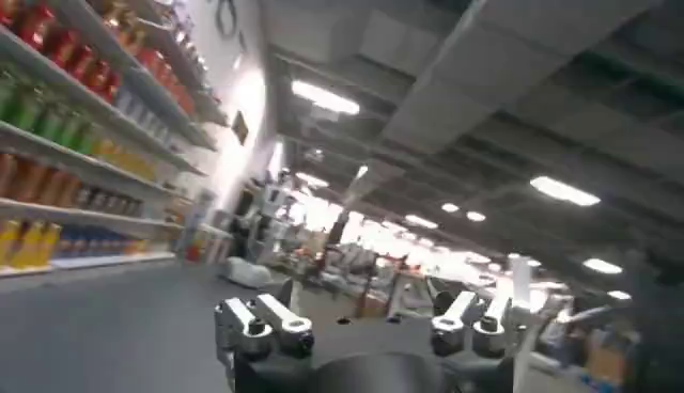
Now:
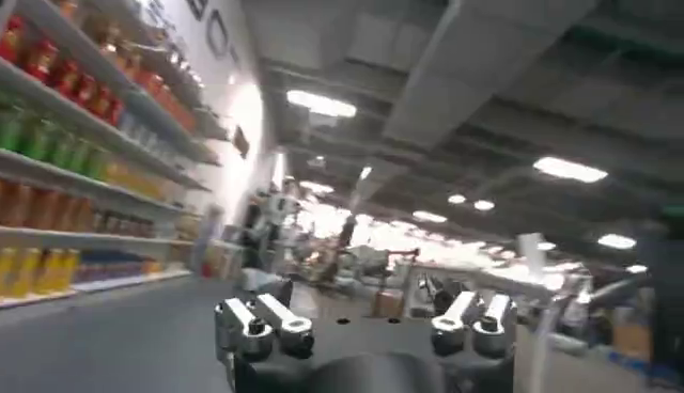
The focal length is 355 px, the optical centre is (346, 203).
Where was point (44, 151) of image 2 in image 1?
[33, 121]
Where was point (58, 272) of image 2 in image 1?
[36, 247]
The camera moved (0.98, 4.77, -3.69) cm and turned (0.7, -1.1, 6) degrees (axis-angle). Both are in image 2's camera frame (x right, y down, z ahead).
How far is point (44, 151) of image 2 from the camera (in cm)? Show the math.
Same point in image 1: (33, 121)
Lens distortion: small
Without the rotation = (33, 121) rotated by (-0.7, 1.1, -6) degrees = (39, 159)
Parallax in y = 159 − 151 = 8 px, too small to triangulate
Depth by eye ≈ 168.9 cm
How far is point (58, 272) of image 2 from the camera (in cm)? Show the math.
Same point in image 1: (36, 247)
Lens distortion: small
Without the rotation = (36, 247) rotated by (-0.7, 1.1, -6) degrees = (54, 282)
Parallax in y = 282 − 272 = 10 px
Pixels from centre = 282 − 203 = 79 px
Depth = (focal length × move down − pixels from centre × move ahead) / parallax = (355 × 4.77 − 79 × (-3.69)) / 10 = (1693.35 − (-291.51)) / 10 = 1984.86 / 10 = 198.5 cm
